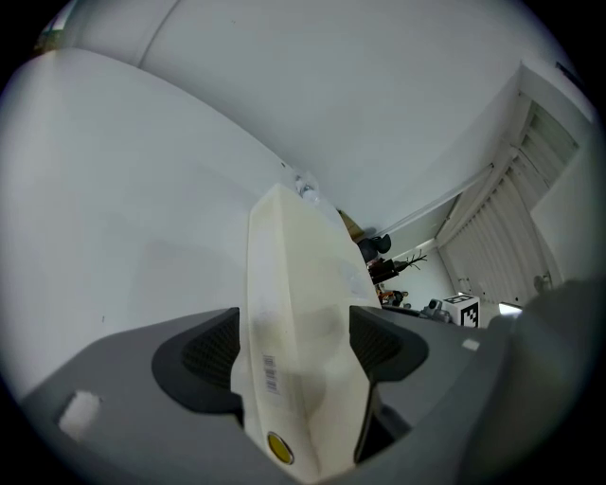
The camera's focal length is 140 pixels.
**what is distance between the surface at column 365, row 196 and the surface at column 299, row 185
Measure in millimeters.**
Roughly 618 mm.

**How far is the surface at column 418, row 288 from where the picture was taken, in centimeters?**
370.7 cm.

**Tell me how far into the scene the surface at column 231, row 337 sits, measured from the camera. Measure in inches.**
The depth is 2.7 in.

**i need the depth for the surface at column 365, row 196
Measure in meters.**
The depth is 0.807 m.

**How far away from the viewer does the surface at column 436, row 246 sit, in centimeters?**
Its depth is about 345.0 cm.

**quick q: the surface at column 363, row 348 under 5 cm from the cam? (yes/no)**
No

